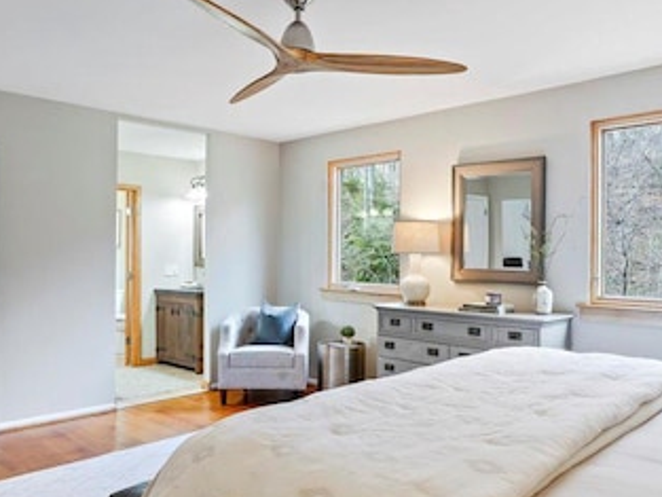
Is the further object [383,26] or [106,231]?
[106,231]

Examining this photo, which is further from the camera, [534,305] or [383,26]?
[534,305]

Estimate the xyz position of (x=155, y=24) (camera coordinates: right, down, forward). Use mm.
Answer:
(-884, -1121, 3084)

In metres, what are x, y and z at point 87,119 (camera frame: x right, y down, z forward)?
(-1.92, -1.01, 4.79)

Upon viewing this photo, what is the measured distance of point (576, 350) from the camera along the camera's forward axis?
3956 millimetres

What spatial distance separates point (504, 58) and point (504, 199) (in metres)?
1.16

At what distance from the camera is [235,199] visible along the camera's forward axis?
5798mm

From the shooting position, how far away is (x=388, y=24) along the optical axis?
3057mm

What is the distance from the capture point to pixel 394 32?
316cm

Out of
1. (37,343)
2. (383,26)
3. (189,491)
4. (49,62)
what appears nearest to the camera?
(189,491)

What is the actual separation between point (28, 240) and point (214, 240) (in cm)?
165

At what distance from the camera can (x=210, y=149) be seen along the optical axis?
18.4 feet

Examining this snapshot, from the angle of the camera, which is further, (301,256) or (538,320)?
(301,256)

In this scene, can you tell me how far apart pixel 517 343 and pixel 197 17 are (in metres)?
2.63

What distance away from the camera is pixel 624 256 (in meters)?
3.87

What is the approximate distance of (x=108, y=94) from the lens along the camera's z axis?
14.5ft

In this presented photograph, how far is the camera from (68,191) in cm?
468

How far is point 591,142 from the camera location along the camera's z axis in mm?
3968

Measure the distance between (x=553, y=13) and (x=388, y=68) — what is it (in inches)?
36.2

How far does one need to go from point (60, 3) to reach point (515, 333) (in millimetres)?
3098

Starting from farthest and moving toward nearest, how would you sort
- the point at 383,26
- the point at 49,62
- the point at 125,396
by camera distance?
the point at 125,396 → the point at 49,62 → the point at 383,26

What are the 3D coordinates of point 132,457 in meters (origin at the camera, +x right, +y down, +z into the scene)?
(-1.25, 1.32, 3.69)

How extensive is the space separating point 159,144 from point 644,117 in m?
4.53
